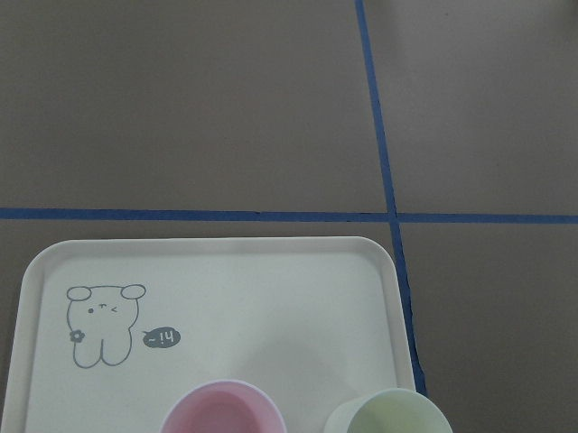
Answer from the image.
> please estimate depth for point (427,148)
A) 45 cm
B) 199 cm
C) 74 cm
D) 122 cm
A
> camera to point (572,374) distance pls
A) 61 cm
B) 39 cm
B
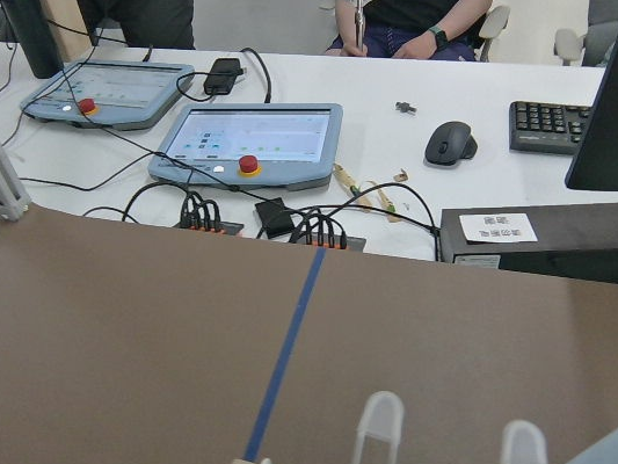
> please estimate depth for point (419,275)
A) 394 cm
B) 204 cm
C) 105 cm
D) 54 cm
D
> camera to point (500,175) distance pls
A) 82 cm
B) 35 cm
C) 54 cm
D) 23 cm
A
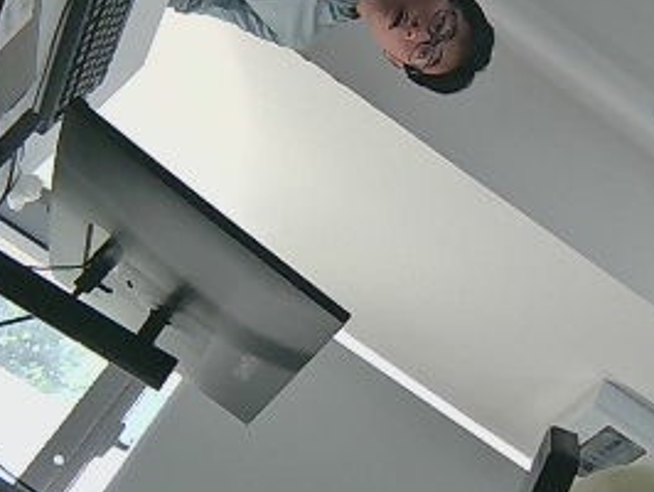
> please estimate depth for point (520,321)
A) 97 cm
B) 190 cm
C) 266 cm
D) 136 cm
C
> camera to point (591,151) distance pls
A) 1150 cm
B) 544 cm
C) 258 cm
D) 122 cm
C
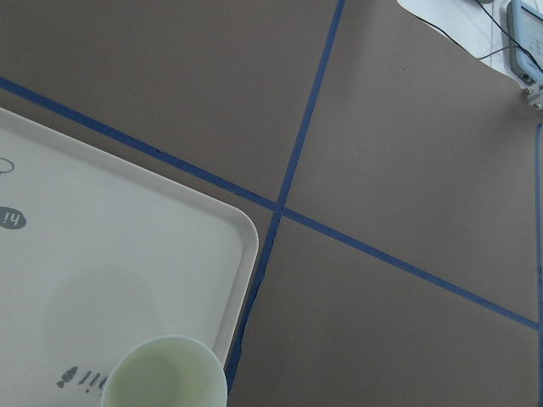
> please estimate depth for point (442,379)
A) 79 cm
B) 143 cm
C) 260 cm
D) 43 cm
D
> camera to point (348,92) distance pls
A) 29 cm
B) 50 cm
B
